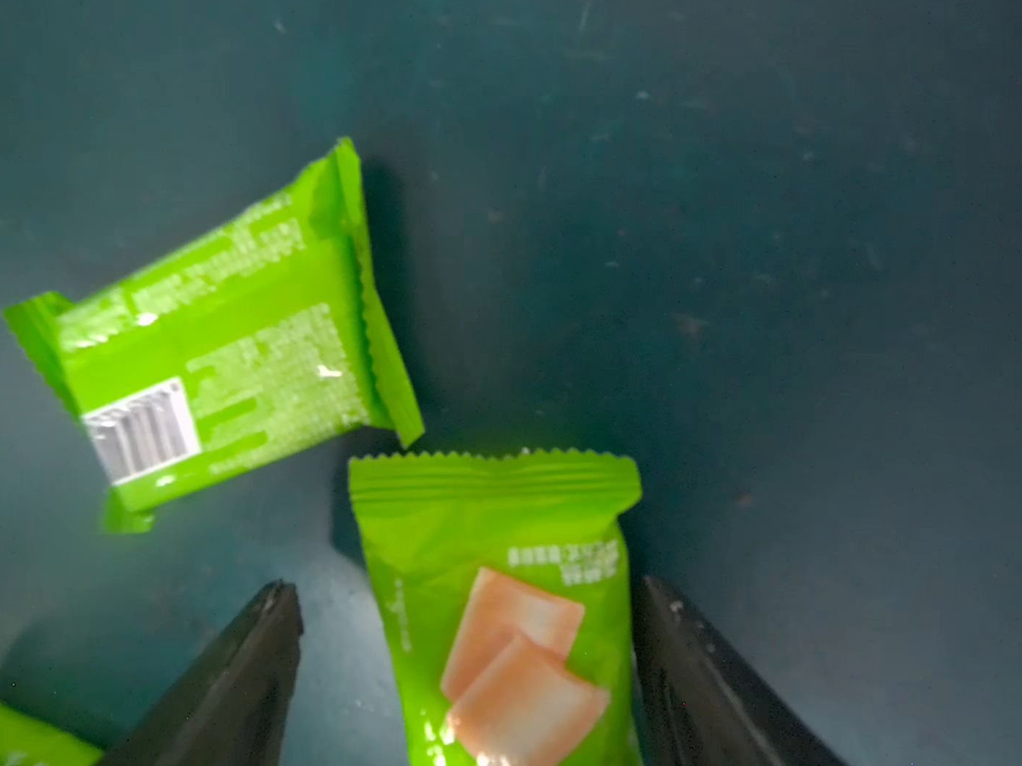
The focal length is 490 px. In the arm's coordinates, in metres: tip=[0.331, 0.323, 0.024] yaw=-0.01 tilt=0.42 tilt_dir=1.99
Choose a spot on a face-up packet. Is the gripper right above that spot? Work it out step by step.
Face-up packet: at (498, 631)
Where the gripper would land: (455, 617)
Offset right in the image ~ 0.009 m
Offset up in the image ~ 0.006 m (as if seen from straight overhead; perspective puts the point's pixel below the landing spot)
Image right, in the arm's axes = (cos(yaw), sin(yaw)) = (cos(-0.01), sin(-0.01)) = (1.000, -0.010)
Image up, in the arm's axes = (-sin(yaw), cos(yaw)) = (0.010, 1.000)
Move = offset right * image right + offset up * image up = 0.009 * (1.000, -0.010) + 0.006 * (0.010, 1.000) = (0.009, 0.006) m
New position = tip + move = (0.331, 0.323) + (0.009, 0.006) = (0.340, 0.329) m
Distance to move = sqrt(0.009**2 + 0.006**2) = 0.011 m
Lined up (within 0.02 m)? 0.011 < 0.02, so yes
